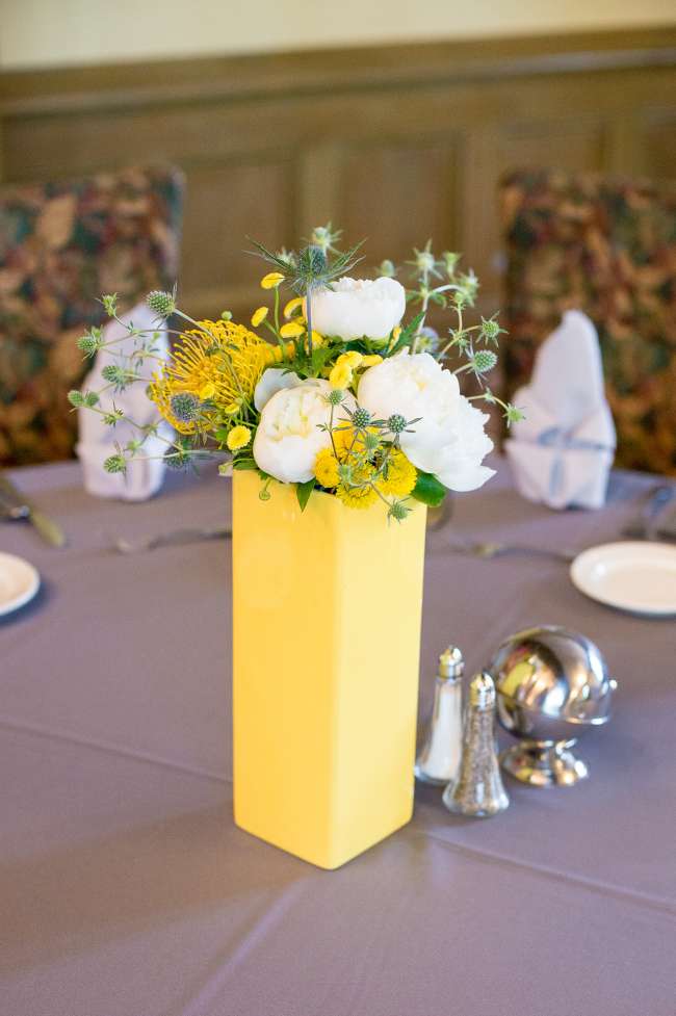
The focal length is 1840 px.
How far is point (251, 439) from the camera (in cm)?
117.5
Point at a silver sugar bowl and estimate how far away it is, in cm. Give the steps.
Pixel: (550, 702)
Opposite edges: (544, 785), (552, 625)
Size in the image = sqrt((552 - 544)**2 + (785 - 625)**2) = 160 px
Physical size ~ 11.8 cm
Depth = focal length * physical size / size in the image = 1840 * 11.8 / 160 = 135.7 cm
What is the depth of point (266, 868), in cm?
125.7
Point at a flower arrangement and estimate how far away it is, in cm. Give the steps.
Pixel: (321, 381)
Opposite edges: (72, 393), (518, 412)
Size in the image = sqrt((518 - 72)**2 + (412 - 393)**2) = 446 px
Physical size ~ 28.3 cm
Depth = focal length * physical size / size in the image = 1840 * 28.3 / 446 = 116.8 cm
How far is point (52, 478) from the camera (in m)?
1.94
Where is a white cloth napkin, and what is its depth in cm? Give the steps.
Pixel: (565, 421)
Opposite edges: (559, 506), (573, 311)
Size in the image = sqrt((573 - 559)**2 + (506 - 311)**2) = 196 px
Physical size ~ 19.8 cm
Depth = focal length * physical size / size in the image = 1840 * 19.8 / 196 = 185.9 cm
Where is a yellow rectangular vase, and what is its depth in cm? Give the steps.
Pixel: (323, 669)
Opposite edges: (320, 494), (327, 865)
Size in the image = sqrt((327 - 320)**2 + (865 - 494)**2) = 371 px
Physical size ~ 25.1 cm
Depth = focal length * physical size / size in the image = 1840 * 25.1 / 371 = 124.5 cm
